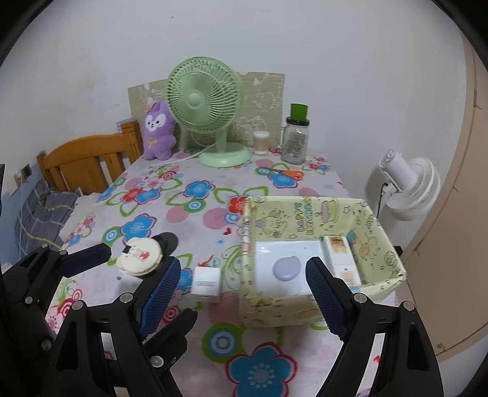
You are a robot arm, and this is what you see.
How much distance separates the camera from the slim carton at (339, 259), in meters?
The slim carton at (339, 259) sits about 0.257 m away.
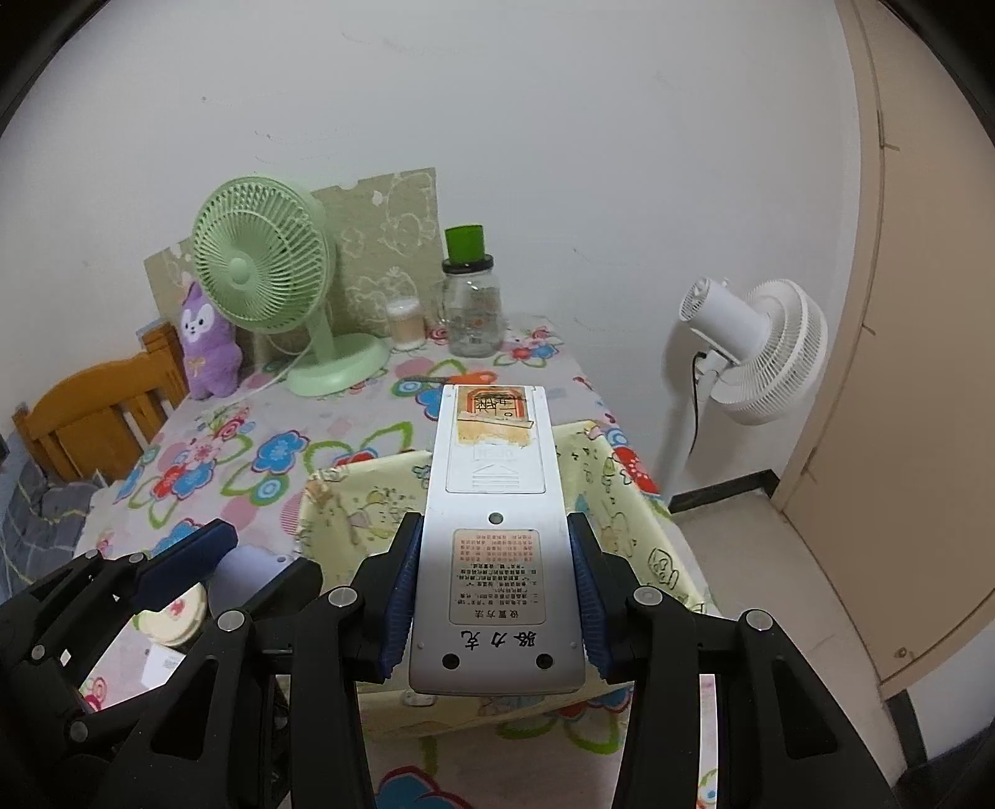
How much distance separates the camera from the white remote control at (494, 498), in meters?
The white remote control at (494, 498) sits about 0.117 m away.
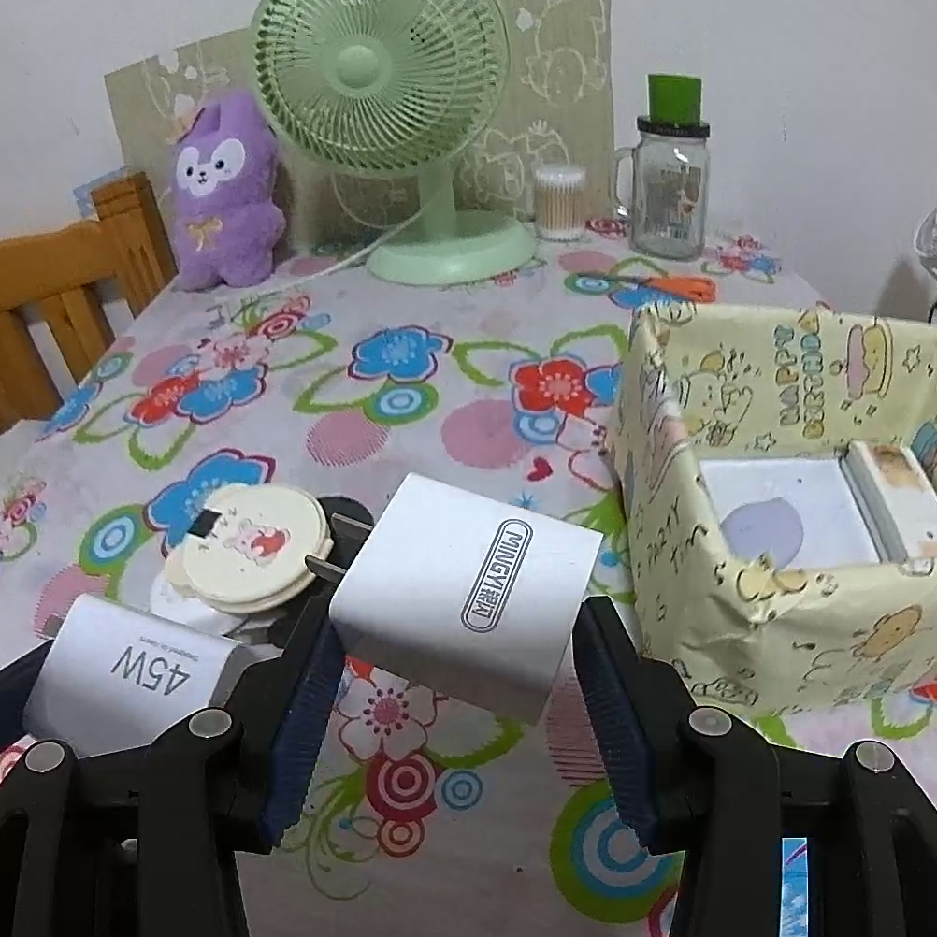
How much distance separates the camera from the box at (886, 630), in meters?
The box at (886, 630) sits about 0.130 m away.
